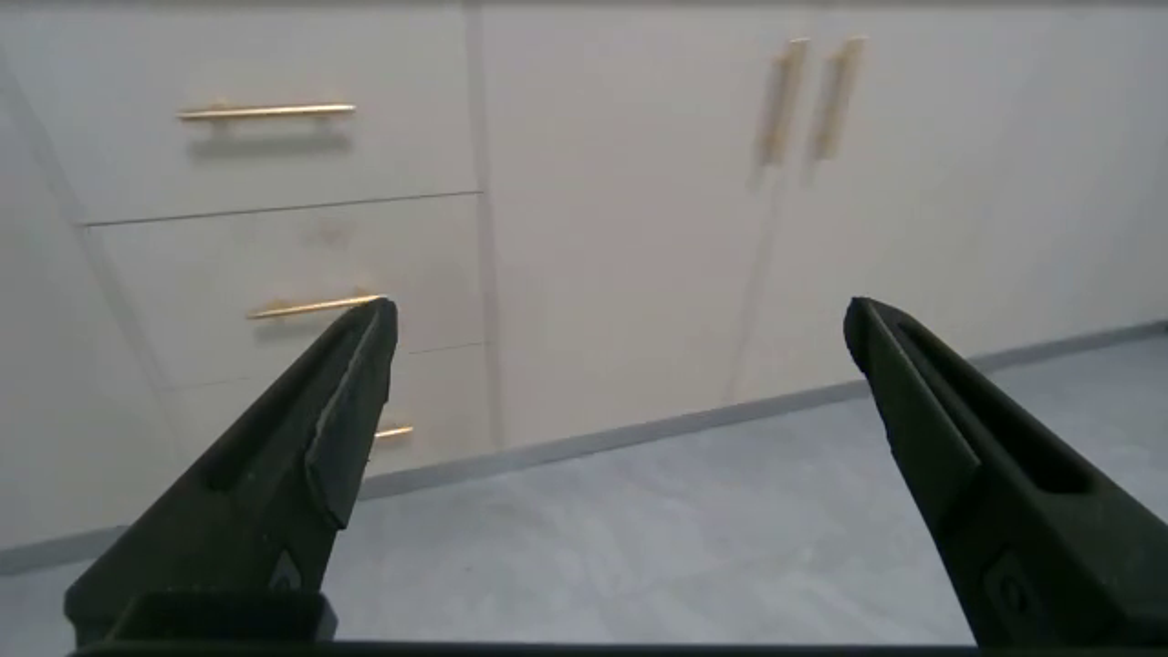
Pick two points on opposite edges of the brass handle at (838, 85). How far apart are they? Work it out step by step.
Actual size ≈ 16.1 cm
Edges: (821, 158), (850, 39)
Size in the image = √((850 − 821)² + (158 − 39)²) = 122 px
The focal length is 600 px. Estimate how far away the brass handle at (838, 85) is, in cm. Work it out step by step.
Depth = focal length × actual size ÷ size in the image = 600 × 16.1 ÷ 122 = 79.2 cm
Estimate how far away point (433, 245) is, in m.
0.764
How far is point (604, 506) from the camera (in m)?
1.016
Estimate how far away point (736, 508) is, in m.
1.040
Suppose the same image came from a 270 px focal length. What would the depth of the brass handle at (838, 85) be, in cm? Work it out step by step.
Depth = focal length × actual size ÷ size in the image = 270 × 16.1 ÷ 122 = 35.6 cm
